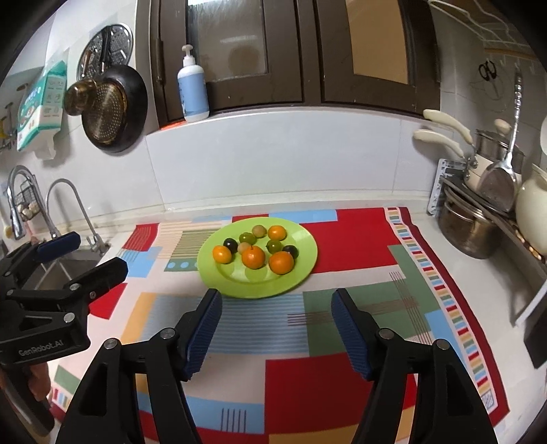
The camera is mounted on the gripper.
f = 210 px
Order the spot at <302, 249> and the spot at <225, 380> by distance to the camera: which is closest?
the spot at <225, 380>

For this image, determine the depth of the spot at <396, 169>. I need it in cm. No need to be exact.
approx. 43 centimeters

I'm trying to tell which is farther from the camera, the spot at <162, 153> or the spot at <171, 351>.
the spot at <162, 153>

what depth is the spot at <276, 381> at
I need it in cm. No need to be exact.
approx. 20 centimeters

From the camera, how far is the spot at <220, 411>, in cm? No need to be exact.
approx. 17 centimeters

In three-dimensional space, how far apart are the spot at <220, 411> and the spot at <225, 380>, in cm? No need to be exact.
approx. 4 centimeters

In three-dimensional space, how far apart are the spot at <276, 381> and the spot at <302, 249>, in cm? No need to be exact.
approx. 23 centimeters

